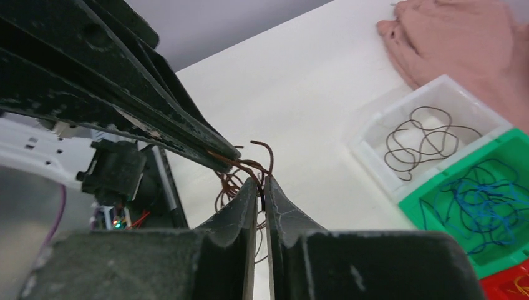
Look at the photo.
If someone slid the white bin located at x=443, y=95 over to the green plastic bin located at x=508, y=149, would it travel up or down in the frame?
(1) up
(2) down
Answer: 2
Gripper stays still; the green plastic bin located at x=508, y=149 moves. Left or right in the image to align?
(1) right
(2) left
Answer: 2
State whether the white bin located at x=443, y=95 appears to the left or right of the gripper in the photo.
(1) left
(2) right
Answer: 2
After the gripper moves 38cm in its pointing direction, are the fingertips beyond the point level with the green plastic bin located at x=508, y=149?
(1) Yes
(2) No
Answer: 1
